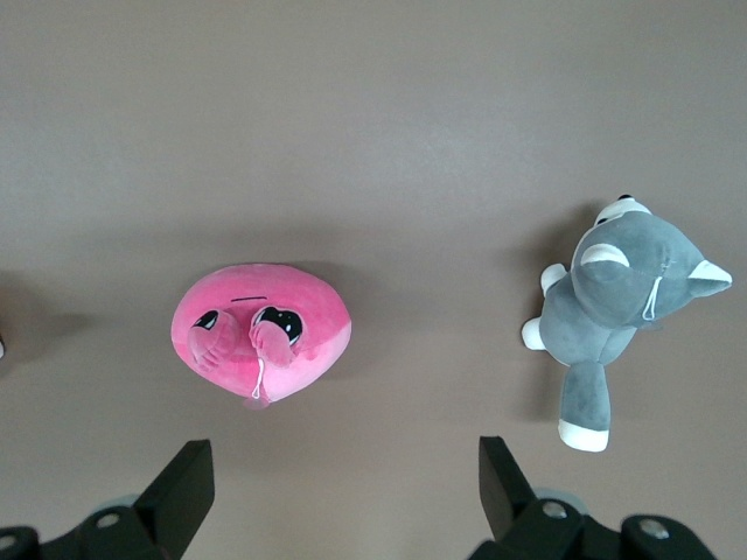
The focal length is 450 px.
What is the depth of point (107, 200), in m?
0.538
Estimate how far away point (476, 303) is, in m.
0.568
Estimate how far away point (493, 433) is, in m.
0.604
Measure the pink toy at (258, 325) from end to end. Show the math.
Physical size: about 16.3 cm
Edges: (195, 283), (325, 370)
Size in the image = sqrt((325 - 195)^2 + (370 - 283)^2) = 156 px
